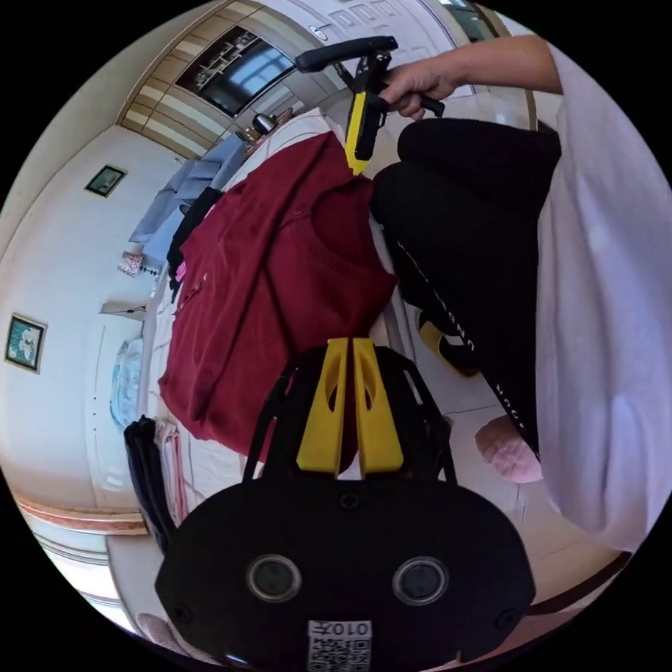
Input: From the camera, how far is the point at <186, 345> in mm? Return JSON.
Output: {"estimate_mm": 359}
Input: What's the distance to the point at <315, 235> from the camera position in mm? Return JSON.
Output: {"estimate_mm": 232}
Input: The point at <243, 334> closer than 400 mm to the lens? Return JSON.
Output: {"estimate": true}
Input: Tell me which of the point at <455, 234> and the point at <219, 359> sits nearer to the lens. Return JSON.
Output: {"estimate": "point at <455, 234>"}
